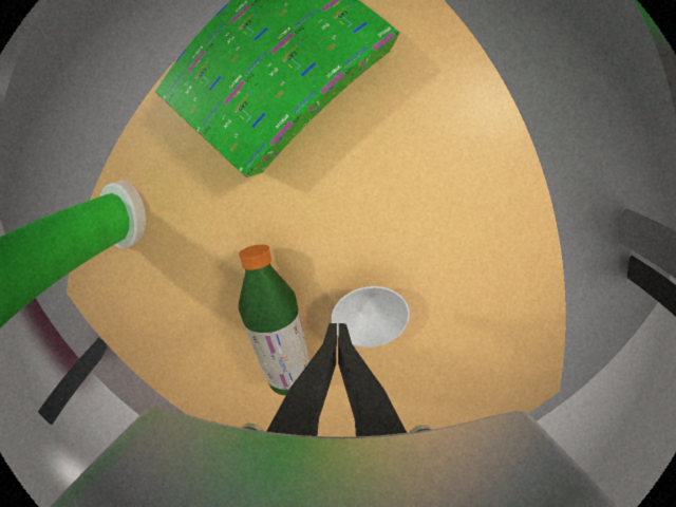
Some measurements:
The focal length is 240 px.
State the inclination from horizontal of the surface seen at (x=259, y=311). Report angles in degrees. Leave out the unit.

27

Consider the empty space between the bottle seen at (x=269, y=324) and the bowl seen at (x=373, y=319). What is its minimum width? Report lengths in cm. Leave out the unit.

3.4

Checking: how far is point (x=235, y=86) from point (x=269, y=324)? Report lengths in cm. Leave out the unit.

21.3

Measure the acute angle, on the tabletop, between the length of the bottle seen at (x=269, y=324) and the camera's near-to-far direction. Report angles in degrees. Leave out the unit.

7

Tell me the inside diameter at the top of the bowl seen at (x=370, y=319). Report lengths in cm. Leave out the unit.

8.0

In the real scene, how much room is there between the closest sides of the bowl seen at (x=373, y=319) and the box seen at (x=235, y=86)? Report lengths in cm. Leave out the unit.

14.2

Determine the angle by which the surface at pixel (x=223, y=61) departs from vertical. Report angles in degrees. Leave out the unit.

90

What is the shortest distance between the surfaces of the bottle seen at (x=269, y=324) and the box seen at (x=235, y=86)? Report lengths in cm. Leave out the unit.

6.8

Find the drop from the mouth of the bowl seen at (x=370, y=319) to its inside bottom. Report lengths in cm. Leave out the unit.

2.8

